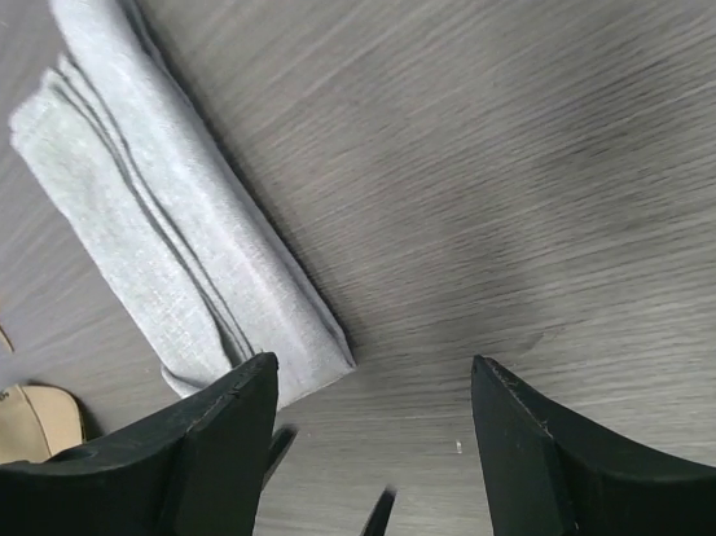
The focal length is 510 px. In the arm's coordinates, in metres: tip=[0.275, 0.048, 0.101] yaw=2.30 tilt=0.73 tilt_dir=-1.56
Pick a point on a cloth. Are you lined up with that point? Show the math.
Cloth: at (110, 135)
Going straight down, the gripper lands at: (490, 276)
Offset right in the image ≈ -0.254 m
Offset up in the image ≈ 0.043 m
Image right, in the arm's axes = (cos(yaw), sin(yaw)) = (cos(2.30), sin(2.30)) = (-0.666, 0.746)
Image up, in the arm's axes = (-sin(yaw), cos(yaw)) = (-0.746, -0.666)
Move = offset right * image right + offset up * image up = -0.254 * (-0.666, 0.746) + 0.043 * (-0.746, -0.666) = (0.137, -0.218) m
Goal = tip + move = (0.275, 0.048) + (0.137, -0.218) = (0.412, -0.170) m
Length of the move = sqrt(0.137^2 + (-0.218)^2) = 0.257 m
Lined up (within 0.02 m)? 0.257 >= 0.02, so no
